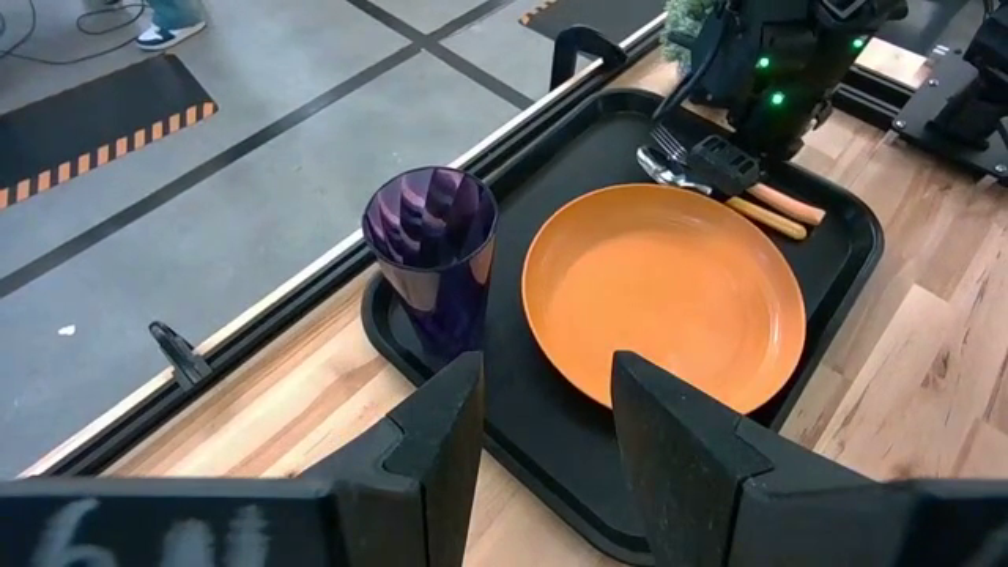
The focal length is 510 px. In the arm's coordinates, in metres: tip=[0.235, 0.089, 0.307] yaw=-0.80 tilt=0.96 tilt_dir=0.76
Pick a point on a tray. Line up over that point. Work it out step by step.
Tray: at (552, 473)
Spot straight below the gripper: (519, 565)
Error right in the picture ≈ 0.027 m
Error up in the picture ≈ 0.066 m
Picture right, in the arm's axes = (cos(yaw), sin(yaw)) = (cos(-0.80), sin(-0.80)) = (0.697, -0.717)
Picture up, in the arm's axes = (-sin(yaw), cos(yaw)) = (0.717, 0.697)
Move = error right · picture right + error up · picture up = 0.027 · (0.697, -0.717) + 0.066 · (0.717, 0.697) = (0.066, 0.027) m
New position = tip + move = (0.235, 0.089) + (0.066, 0.027) = (0.301, 0.116) m
Distance to move = √(0.066² + 0.027²) = 0.071 m
Lined up already (within 0.02 m)? 0.071 ≥ 0.02, so no
